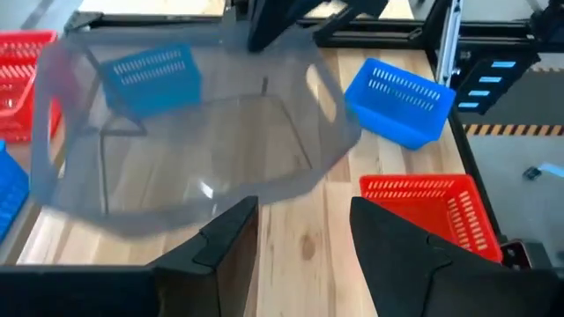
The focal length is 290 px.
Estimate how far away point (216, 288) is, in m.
0.057
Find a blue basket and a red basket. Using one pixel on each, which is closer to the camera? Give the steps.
Blue basket: at (400, 102), depth ~ 52.2 cm
Red basket: at (435, 201), depth ~ 42.4 cm
Comparison: 42.4 < 52.2
Answer: red basket
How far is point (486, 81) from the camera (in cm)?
66.5
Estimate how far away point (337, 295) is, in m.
0.362
